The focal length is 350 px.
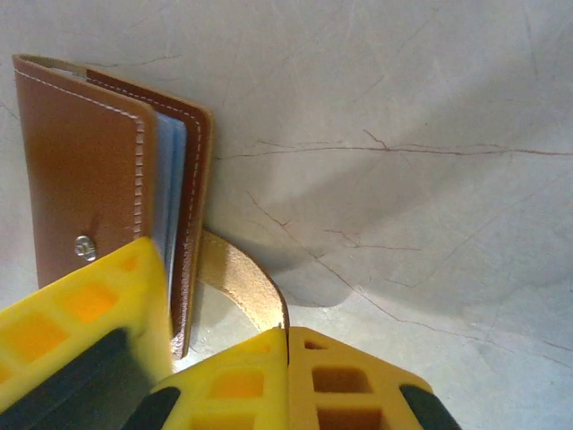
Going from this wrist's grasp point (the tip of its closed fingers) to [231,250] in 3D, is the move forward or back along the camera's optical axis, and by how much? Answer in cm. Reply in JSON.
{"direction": "forward", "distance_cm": 2.8}

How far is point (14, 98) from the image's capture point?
0.150 metres

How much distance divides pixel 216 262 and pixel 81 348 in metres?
0.063

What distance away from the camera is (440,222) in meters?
0.092

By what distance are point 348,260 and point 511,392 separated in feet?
0.189

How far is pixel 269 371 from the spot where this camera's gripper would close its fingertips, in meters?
0.024

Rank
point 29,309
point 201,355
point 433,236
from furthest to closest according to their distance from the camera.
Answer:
point 201,355
point 433,236
point 29,309

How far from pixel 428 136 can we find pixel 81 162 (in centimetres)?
10.2

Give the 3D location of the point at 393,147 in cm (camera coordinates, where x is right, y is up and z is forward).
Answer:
(2.9, 1.8, 9.1)

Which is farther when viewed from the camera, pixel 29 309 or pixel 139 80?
pixel 139 80

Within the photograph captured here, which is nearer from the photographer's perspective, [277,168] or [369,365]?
[369,365]

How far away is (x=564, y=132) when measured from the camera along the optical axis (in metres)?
0.075

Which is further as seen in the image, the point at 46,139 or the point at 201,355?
the point at 201,355

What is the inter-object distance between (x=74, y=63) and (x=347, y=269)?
0.123m

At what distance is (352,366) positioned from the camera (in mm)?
70

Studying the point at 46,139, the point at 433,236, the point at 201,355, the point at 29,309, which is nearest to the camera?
the point at 29,309

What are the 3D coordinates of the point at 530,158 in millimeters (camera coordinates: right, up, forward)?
(56, 13, 79)

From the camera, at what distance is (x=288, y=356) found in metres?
0.074

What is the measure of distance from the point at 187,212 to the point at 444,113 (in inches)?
2.99

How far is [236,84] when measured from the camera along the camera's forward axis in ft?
0.342

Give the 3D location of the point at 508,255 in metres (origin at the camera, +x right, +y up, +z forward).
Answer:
(0.057, -0.010, 0.087)

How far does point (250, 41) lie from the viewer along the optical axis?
0.099 m

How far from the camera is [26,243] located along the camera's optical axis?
182 mm

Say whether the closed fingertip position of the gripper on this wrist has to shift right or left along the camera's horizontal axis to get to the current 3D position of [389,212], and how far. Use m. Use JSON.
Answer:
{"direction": "right", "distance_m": 0.028}

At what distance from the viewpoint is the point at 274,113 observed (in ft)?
0.335

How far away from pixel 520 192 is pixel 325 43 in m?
0.060

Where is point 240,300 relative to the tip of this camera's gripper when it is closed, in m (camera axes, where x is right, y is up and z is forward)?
(-0.017, 0.004, 0.035)
